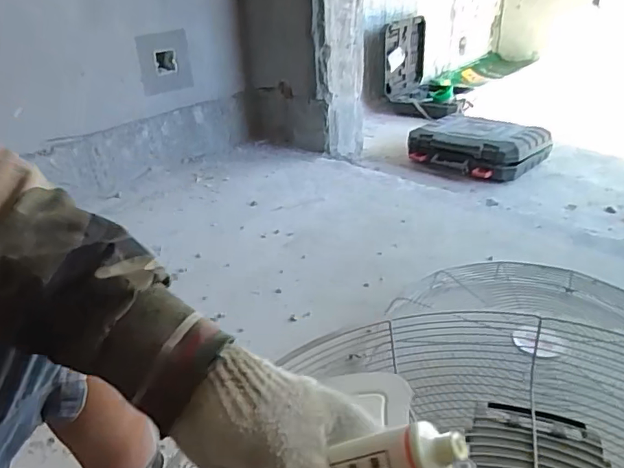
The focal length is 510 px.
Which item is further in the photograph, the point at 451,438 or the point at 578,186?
the point at 578,186

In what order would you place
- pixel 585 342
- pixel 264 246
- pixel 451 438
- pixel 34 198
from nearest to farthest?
pixel 451 438 → pixel 34 198 → pixel 585 342 → pixel 264 246

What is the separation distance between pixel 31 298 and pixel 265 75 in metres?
1.641

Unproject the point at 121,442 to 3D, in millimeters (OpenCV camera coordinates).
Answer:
(-184, 201, 481)

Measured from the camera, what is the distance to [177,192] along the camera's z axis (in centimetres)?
157.9

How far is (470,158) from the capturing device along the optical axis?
159.2cm

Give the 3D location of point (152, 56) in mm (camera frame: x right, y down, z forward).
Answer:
(-523, -580, 1633)

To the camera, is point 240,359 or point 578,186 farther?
point 578,186

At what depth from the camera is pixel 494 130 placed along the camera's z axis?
167.6 cm

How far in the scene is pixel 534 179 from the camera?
1584 millimetres

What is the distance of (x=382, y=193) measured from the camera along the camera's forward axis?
4.846 ft

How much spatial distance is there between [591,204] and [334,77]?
2.831 ft

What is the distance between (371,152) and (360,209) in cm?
58.6

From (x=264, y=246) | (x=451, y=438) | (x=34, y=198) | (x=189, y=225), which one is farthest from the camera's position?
(x=189, y=225)

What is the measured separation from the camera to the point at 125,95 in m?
1.608

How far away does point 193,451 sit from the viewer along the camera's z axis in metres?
0.281

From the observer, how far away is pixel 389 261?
1.180m

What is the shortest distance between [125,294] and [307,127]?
1.562 meters

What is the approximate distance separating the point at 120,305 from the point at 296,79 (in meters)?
1.620

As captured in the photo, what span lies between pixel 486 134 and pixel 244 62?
34.29 inches

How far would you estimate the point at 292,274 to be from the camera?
1.165 meters

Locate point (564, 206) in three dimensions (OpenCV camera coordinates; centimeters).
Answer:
(69.8, -7.7, 142.6)

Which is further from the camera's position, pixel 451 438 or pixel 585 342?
pixel 585 342
